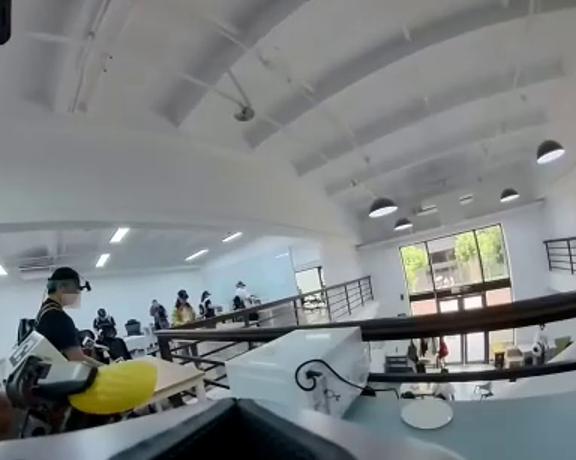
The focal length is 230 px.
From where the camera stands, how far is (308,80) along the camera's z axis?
10.049 feet

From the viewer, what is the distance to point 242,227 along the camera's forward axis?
326.8 cm

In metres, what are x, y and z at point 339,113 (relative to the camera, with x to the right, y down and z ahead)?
(0.891, -1.953, 3.788)

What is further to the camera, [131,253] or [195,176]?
[131,253]

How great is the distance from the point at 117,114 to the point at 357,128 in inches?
152.08

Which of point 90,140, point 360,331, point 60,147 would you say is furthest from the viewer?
point 90,140

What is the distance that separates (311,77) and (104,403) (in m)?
3.716

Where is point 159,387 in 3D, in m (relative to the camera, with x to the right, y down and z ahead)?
(-0.749, 0.928, 0.994)

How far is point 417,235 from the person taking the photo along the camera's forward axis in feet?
21.469

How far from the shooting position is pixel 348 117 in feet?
12.929

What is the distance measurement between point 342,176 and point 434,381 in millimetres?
5413

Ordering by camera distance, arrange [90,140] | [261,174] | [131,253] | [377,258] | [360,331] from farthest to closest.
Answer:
[377,258], [131,253], [261,174], [90,140], [360,331]

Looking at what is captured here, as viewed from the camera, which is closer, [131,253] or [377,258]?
[131,253]

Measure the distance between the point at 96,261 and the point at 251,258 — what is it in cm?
405.2

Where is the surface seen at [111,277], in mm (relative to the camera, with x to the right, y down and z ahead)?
(-4560, 1072, 4699)

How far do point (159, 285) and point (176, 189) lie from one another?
4030mm

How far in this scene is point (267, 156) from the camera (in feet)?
14.180

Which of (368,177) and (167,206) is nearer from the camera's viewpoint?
(167,206)

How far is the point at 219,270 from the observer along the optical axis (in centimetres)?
584.1

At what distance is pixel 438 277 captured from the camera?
6.646 meters

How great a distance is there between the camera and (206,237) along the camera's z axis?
17.697ft

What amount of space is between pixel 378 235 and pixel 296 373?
719.8 cm

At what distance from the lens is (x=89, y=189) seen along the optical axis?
1.696 metres
